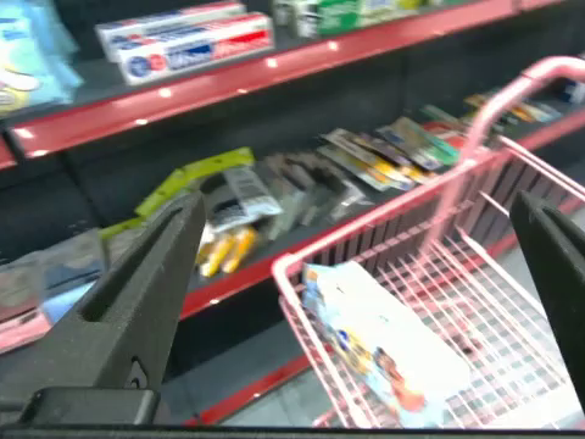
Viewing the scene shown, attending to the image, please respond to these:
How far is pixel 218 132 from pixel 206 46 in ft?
1.357

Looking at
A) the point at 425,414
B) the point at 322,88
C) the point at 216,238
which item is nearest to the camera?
the point at 425,414

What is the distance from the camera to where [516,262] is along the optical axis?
133.9 cm

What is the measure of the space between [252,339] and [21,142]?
821 millimetres

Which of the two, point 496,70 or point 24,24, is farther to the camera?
point 496,70

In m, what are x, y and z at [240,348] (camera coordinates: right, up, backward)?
(-0.146, -0.371, -1.156)

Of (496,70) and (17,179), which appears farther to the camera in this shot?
(496,70)

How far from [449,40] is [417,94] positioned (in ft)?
0.562

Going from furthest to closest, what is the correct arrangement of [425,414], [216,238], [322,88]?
[322,88], [216,238], [425,414]

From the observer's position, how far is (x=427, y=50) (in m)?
1.118

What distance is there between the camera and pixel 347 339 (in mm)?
518

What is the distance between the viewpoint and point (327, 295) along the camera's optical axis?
537 mm

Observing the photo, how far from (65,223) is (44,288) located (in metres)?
0.173

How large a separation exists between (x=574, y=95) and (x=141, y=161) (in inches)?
50.54

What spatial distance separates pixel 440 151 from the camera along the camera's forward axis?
1028mm

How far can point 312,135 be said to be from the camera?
1105 millimetres

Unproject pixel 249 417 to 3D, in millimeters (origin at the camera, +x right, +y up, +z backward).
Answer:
(-119, -558, -1126)

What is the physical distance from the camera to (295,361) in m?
1.118

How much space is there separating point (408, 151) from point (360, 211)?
9.76 inches

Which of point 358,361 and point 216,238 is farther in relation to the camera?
point 216,238

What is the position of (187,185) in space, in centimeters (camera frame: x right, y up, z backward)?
(-23.7, 7.5, -92.6)

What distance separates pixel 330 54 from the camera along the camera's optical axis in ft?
2.079

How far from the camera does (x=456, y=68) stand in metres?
1.212
